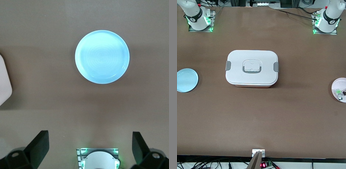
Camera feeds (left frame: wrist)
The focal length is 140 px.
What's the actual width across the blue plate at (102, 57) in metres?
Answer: 0.185
